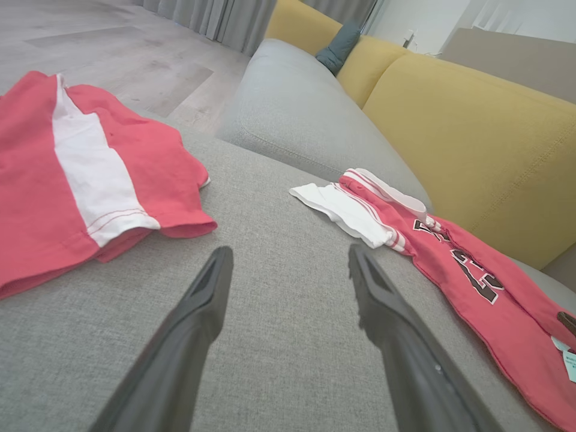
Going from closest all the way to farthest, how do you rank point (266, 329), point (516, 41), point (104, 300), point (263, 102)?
point (104, 300), point (266, 329), point (263, 102), point (516, 41)

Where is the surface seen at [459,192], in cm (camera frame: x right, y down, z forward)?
(43.8, -6.1, 74.4)

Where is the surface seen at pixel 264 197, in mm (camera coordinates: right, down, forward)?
(-26, -21, 327)

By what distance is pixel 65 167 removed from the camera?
0.19 meters

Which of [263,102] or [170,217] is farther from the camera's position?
[263,102]

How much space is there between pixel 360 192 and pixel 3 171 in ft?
1.28

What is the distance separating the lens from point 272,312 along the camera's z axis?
0.21 metres

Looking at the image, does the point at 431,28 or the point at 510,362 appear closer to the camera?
the point at 510,362

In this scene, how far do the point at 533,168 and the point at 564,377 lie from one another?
483mm

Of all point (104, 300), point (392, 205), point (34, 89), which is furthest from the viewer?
point (392, 205)

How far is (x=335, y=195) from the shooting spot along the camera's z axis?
409 mm

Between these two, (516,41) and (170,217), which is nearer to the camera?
(170,217)

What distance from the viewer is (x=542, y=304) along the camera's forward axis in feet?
1.17

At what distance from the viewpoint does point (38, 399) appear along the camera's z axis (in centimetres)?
12.6

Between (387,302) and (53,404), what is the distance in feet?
0.52

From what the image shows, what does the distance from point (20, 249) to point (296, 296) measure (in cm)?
17.9

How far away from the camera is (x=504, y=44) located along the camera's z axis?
123.1cm

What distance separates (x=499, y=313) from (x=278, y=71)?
1107 mm

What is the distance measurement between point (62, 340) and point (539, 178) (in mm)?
817

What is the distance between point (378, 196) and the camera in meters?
0.44

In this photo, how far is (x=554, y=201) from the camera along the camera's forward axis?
631mm

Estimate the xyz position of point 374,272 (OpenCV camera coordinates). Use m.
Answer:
(0.026, 0.017, 0.088)

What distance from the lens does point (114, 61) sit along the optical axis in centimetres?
155.0
